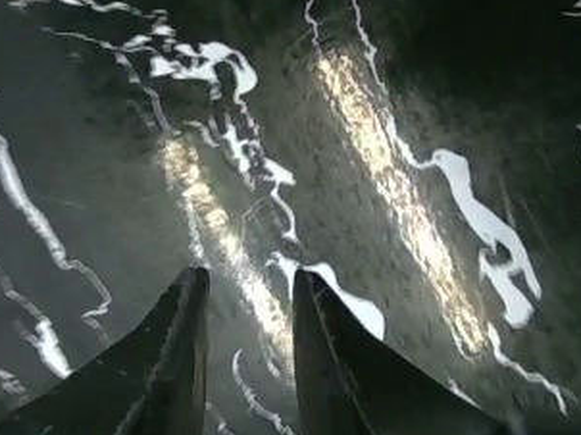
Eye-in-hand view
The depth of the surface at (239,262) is 9.0 in.
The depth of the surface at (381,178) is 7.6 in.
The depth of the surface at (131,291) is 10.0 in.
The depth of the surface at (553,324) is 7.7 in.
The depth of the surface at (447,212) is 7.6 in.
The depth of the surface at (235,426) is 10.5 in.
